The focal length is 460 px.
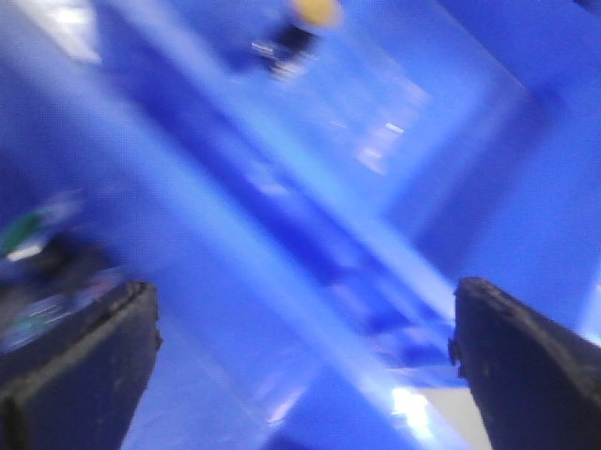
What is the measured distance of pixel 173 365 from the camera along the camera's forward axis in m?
0.29

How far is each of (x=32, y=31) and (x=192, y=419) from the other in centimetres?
22.9

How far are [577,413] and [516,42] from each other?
21.99 inches

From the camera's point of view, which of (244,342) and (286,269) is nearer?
(286,269)

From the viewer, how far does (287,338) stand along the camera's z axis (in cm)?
19.8

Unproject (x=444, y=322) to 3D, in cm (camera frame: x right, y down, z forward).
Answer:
(6.4, 5.3, 20.6)

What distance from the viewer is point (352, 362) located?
172mm

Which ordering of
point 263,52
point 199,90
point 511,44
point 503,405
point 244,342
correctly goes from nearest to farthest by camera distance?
point 503,405 → point 199,90 → point 244,342 → point 263,52 → point 511,44

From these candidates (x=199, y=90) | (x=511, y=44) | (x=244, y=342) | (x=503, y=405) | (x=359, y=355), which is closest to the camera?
(x=503, y=405)

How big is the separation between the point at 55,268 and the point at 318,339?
0.18m

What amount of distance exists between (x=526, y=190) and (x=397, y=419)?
1.052 feet

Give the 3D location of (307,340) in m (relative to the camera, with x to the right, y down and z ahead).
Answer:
(0.002, 0.053, 0.178)

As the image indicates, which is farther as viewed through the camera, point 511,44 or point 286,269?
point 511,44

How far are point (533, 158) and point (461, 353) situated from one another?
433mm

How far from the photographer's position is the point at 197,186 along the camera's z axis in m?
0.18

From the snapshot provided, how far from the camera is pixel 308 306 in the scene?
17.4cm

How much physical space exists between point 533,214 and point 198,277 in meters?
0.28

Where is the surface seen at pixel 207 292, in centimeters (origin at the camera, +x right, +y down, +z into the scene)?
(-4.7, 4.4, 23.0)

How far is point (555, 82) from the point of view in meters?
0.53

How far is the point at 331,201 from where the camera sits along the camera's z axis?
0.20 meters

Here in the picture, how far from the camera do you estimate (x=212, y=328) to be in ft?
0.88

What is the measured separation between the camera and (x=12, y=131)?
26.2cm

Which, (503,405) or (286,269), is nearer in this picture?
(503,405)
